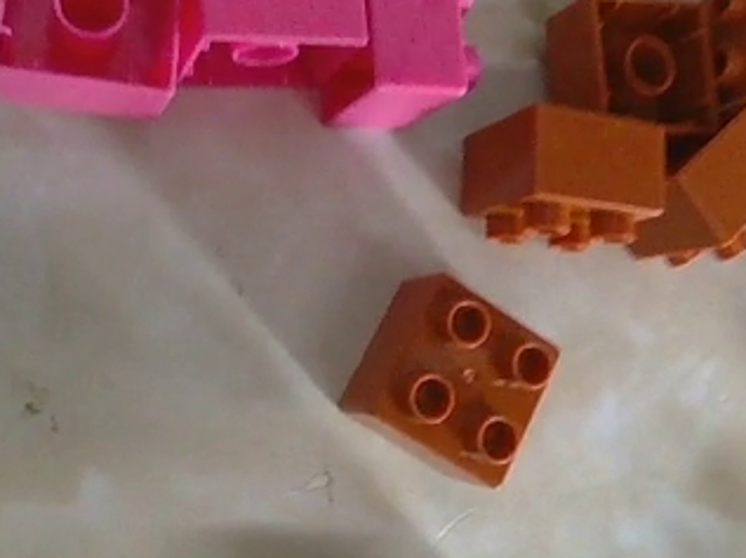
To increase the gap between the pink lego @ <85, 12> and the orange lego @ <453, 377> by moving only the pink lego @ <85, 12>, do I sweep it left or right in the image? left
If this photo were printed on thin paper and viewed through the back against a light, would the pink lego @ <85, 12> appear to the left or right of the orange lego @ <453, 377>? right
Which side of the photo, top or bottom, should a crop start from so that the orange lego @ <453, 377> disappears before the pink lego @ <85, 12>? bottom
